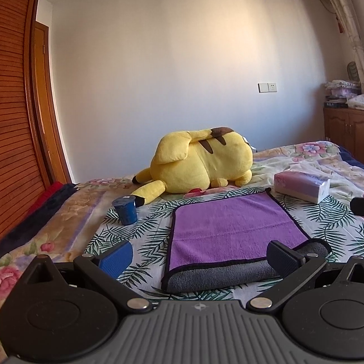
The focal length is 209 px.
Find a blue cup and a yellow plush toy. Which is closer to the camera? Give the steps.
Blue cup: pixel (126, 210), depth ~ 51.7 cm
Yellow plush toy: pixel (199, 165), depth ~ 71.6 cm
Depths: 51.7 < 71.6
Answer: blue cup
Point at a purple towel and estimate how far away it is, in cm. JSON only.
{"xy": [235, 224], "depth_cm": 46.2}
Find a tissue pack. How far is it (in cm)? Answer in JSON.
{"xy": [302, 185], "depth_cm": 51.2}
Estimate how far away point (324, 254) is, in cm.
30.0
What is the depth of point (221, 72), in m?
1.483
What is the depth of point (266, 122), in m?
1.658
